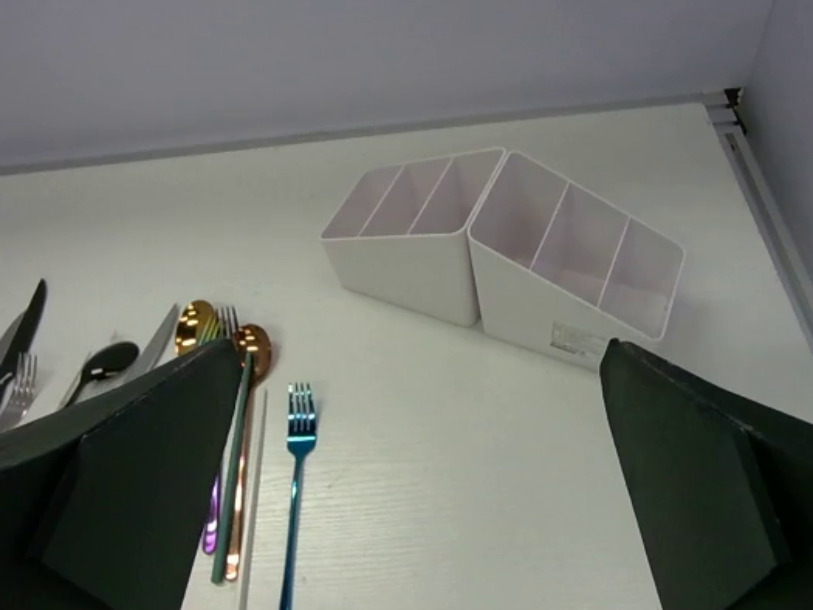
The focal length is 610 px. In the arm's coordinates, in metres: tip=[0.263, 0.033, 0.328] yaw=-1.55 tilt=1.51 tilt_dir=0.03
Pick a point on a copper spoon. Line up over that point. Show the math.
Copper spoon: at (254, 341)
Where the gripper would land: (488, 595)
Error right in the image ≈ -0.189 m
Error up in the image ≈ 0.199 m
Image right, in the arm's axes = (cos(yaw), sin(yaw)) = (cos(-1.55), sin(-1.55)) = (0.021, -1.000)
Image up, in the arm's axes = (-sin(yaw), cos(yaw)) = (1.000, 0.021)
Move = error right * image right + error up * image up = -0.189 * (0.021, -1.000) + 0.199 * (1.000, 0.021) = (0.195, 0.193) m
Target = tip + move = (0.263, 0.033) + (0.195, 0.193) = (0.458, 0.226) m
Length of the move = sqrt(0.195^2 + 0.193^2) = 0.274 m
Lined up before moving (within 0.02 m)? 0.274 >= 0.02, so no
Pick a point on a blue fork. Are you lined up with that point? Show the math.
Blue fork: at (302, 424)
Where the gripper would land: (488, 595)
Error right in the image ≈ -0.143 m
Error up in the image ≈ 0.129 m
Image right, in the arm's axes = (cos(yaw), sin(yaw)) = (cos(-1.55), sin(-1.55)) = (0.021, -1.000)
Image up, in the arm's axes = (-sin(yaw), cos(yaw)) = (1.000, 0.021)
Move = error right * image right + error up * image up = -0.143 * (0.021, -1.000) + 0.129 * (1.000, 0.021) = (0.126, 0.146) m
Target = tip + move = (0.263, 0.033) + (0.126, 0.146) = (0.389, 0.179) m
Length of the move = sqrt(0.126^2 + 0.146^2) = 0.193 m
Lined up (within 0.02 m)? 0.193 >= 0.02, so no
